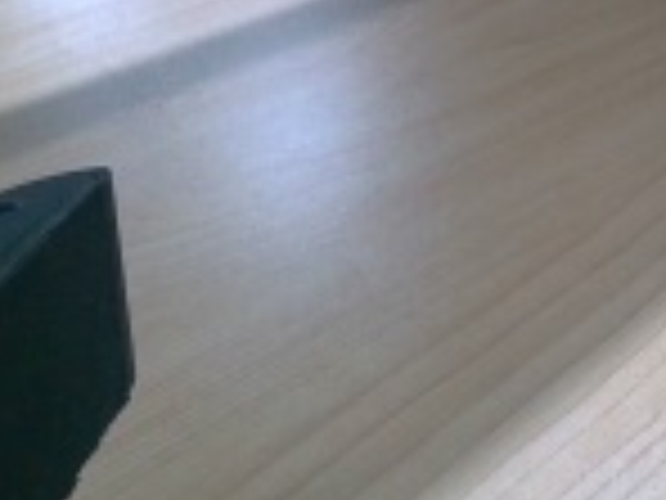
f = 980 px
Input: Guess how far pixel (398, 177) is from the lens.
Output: 387 millimetres
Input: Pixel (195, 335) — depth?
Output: 325 millimetres
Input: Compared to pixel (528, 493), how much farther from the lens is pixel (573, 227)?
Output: 88 millimetres
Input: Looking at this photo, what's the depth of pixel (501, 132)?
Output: 411 millimetres
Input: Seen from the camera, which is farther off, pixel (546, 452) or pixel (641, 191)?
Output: Pixel (641, 191)
